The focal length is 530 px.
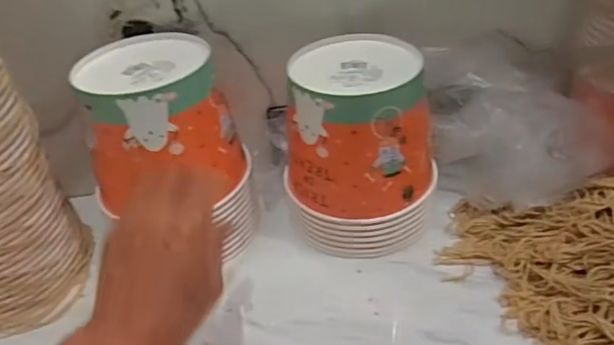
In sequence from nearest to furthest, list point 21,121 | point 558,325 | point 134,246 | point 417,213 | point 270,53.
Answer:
point 134,246
point 558,325
point 21,121
point 417,213
point 270,53

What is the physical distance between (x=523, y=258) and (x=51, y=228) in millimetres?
459

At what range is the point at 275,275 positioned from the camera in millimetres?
539

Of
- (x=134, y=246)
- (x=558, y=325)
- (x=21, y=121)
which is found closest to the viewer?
(x=134, y=246)

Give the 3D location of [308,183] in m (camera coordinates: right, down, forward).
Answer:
(0.002, 0.010, 0.530)

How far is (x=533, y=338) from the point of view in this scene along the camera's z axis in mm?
454

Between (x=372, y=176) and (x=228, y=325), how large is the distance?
0.192 meters

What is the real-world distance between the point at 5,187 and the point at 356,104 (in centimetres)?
32.1

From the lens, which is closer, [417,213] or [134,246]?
[134,246]

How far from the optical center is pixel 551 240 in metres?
0.510

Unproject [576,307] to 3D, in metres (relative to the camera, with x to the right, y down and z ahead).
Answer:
(0.230, 0.115, 0.454)

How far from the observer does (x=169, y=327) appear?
0.342m

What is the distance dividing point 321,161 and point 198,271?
0.608ft

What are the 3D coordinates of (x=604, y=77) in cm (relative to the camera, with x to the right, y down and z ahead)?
(29.3, -9.3, 52.6)

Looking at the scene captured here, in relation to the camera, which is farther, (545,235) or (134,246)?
(545,235)

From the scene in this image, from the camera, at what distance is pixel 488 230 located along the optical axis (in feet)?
1.800

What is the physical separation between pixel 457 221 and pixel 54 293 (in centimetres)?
43.1

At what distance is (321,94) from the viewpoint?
1.551ft

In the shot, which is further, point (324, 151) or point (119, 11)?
point (119, 11)

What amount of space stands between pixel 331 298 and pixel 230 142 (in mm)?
181

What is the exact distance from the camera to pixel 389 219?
1.732ft

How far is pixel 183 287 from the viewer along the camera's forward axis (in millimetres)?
350

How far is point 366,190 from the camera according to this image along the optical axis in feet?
1.652
